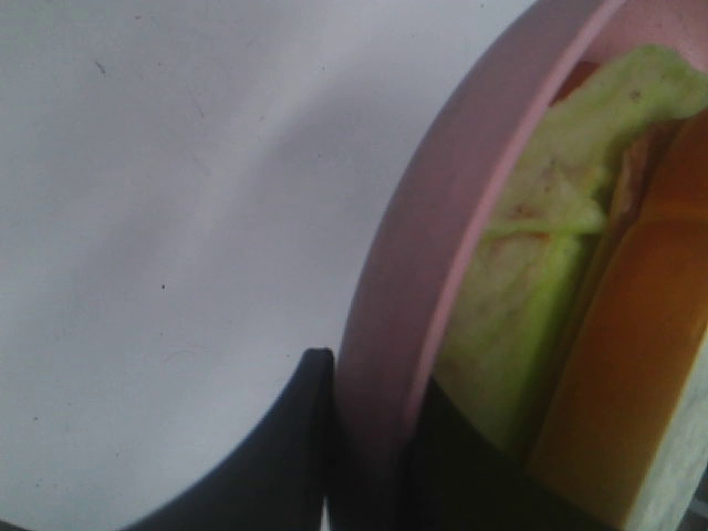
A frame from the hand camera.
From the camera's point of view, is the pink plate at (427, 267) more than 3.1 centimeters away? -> Yep
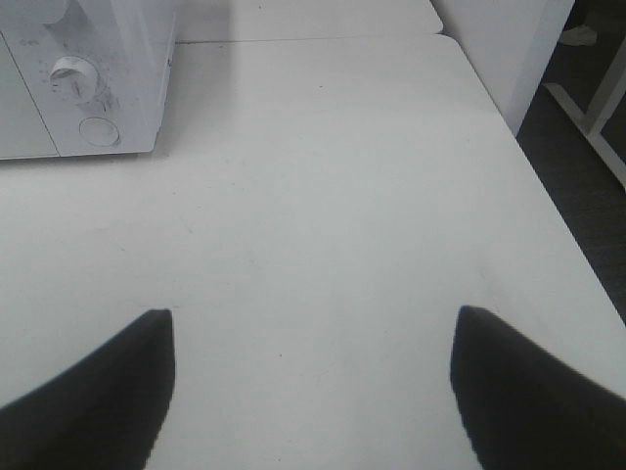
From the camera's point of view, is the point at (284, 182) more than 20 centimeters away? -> Yep
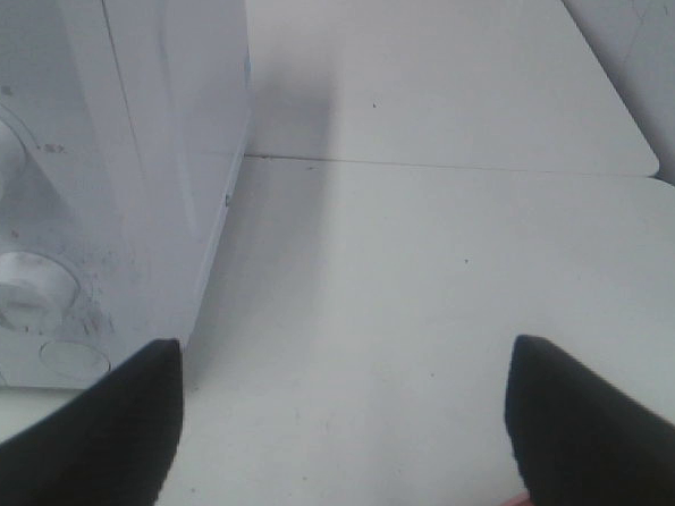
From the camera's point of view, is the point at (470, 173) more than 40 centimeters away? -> Yep
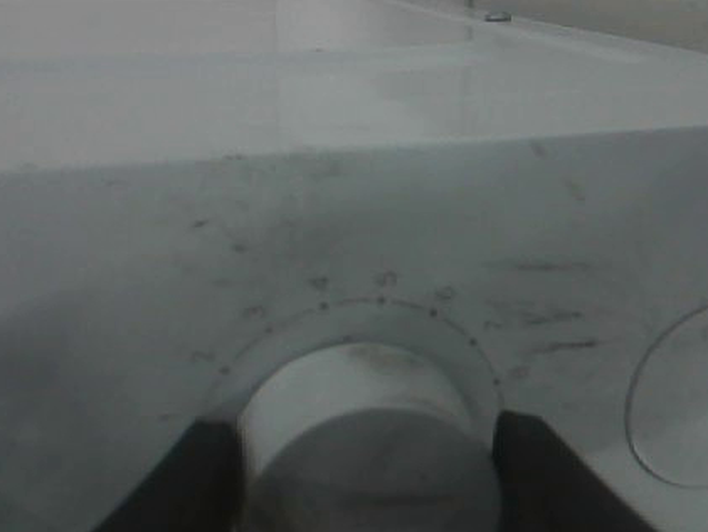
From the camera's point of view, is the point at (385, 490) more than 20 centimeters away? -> Nope
